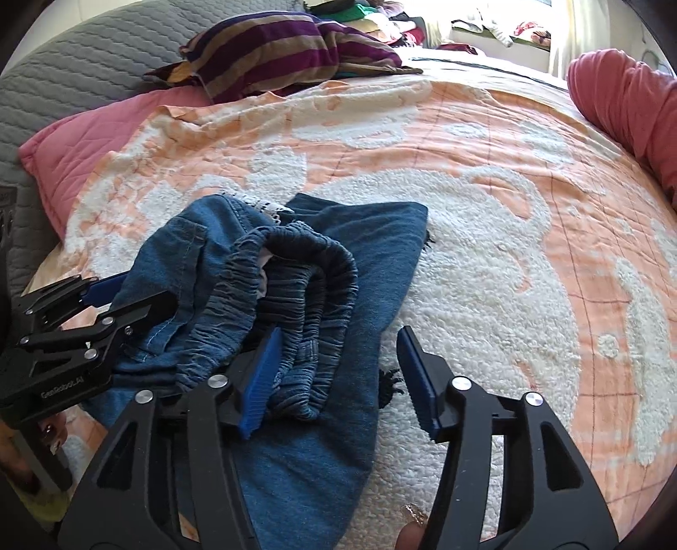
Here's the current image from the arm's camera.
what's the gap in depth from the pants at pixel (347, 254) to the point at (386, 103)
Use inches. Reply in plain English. Along the optical axis, the point at (386, 103) is offset behind the pants at pixel (347, 254) by 8.8 in.
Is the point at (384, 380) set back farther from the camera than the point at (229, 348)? Yes.
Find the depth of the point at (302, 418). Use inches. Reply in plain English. The distance between the lens and the point at (302, 418) is 3.9 in.
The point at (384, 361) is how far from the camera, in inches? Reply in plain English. The distance from the camera to the point at (384, 361) is 5.0 in.
